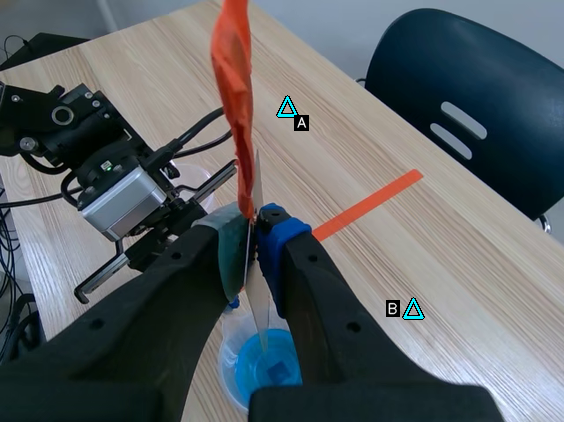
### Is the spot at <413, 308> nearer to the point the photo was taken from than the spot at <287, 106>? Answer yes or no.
Yes

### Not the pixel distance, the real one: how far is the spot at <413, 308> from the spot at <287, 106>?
Somewhere around 39.6cm.

